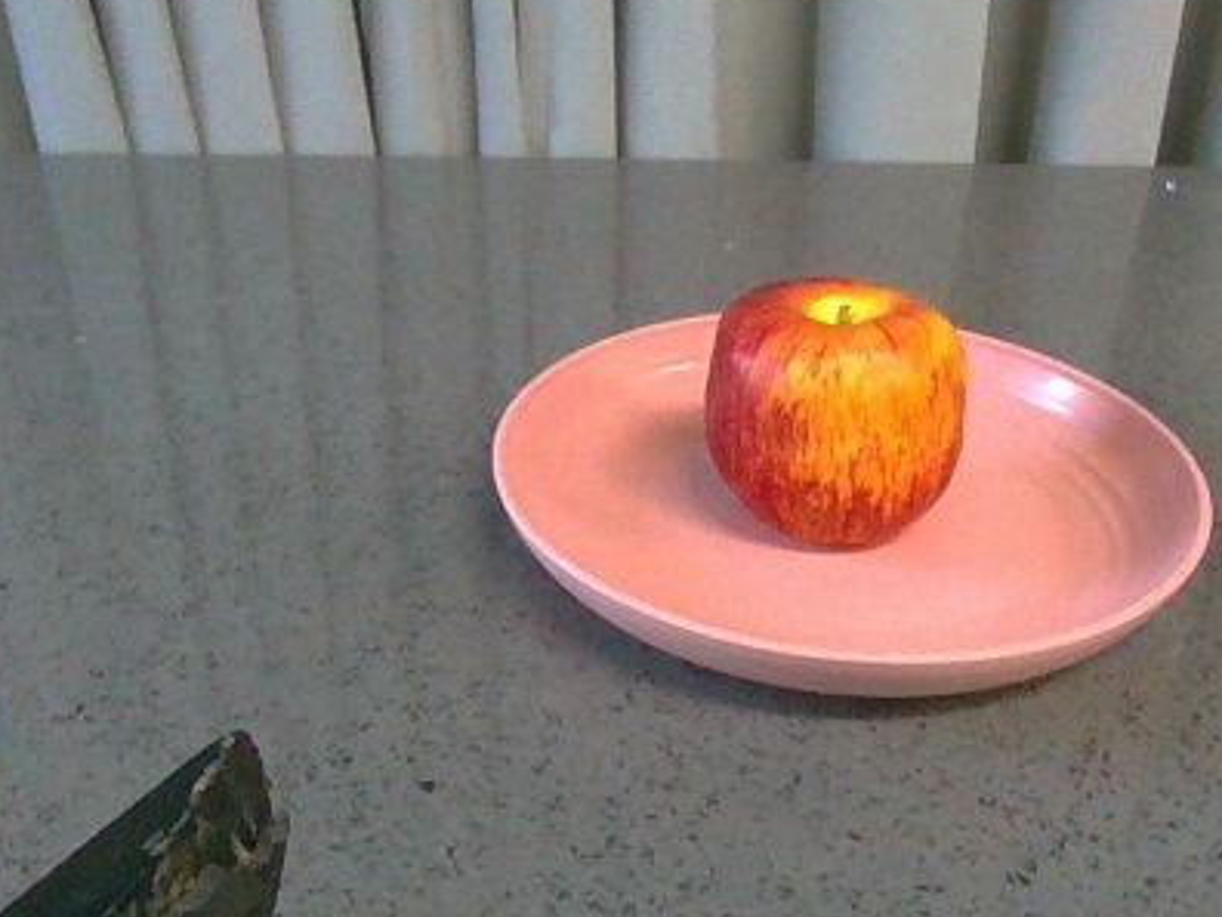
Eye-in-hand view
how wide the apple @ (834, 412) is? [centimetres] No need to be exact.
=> Approximately 7 cm.
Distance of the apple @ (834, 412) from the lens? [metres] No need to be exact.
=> I'd say 0.31 m.
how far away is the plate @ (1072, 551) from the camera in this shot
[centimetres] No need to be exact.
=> 34 cm from the camera.
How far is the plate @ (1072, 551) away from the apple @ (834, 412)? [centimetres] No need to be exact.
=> It's about 8 cm.
